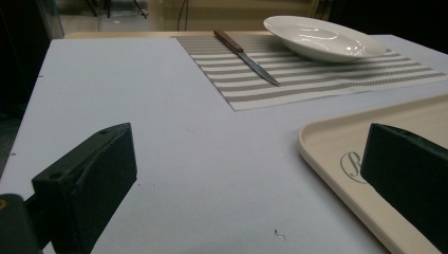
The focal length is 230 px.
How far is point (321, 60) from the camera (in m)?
0.375
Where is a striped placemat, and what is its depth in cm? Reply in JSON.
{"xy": [310, 79], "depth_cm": 32.9}
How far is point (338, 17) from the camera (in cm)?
138.4
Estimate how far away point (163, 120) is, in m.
0.216
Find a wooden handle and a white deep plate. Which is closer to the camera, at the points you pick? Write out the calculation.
Wooden handle: pixel (221, 35), depth ≈ 41.1 cm
White deep plate: pixel (321, 39), depth ≈ 46.5 cm
Comparison: 41.1 < 46.5
Answer: wooden handle
